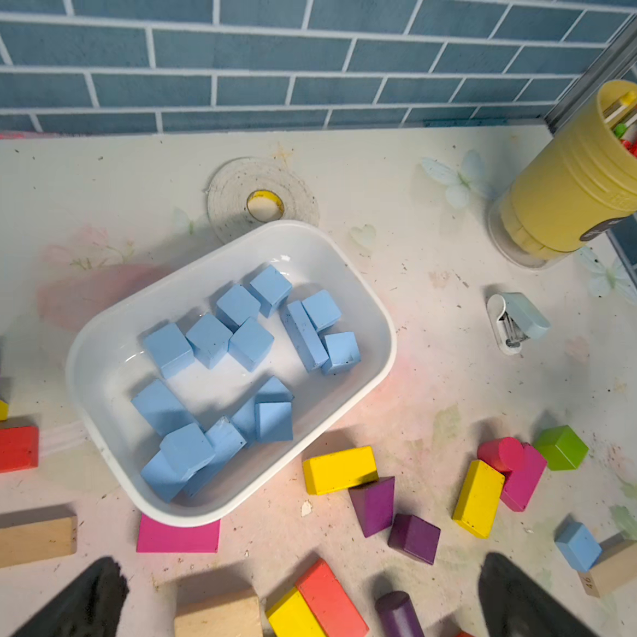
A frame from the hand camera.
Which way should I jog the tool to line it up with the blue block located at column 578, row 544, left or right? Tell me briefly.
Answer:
Right.
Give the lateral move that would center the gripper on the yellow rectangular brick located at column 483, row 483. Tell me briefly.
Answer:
17.7 cm to the right or so.
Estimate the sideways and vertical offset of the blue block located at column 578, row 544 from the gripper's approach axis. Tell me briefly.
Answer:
You'd move 27.4 cm to the right and 23.1 cm down.
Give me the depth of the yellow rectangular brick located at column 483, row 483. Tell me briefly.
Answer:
35.2 cm.
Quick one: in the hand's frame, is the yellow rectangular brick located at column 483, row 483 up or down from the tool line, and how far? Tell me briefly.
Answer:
Go 17.7 cm down.
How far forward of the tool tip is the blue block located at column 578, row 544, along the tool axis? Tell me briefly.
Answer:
17.7 cm or so.
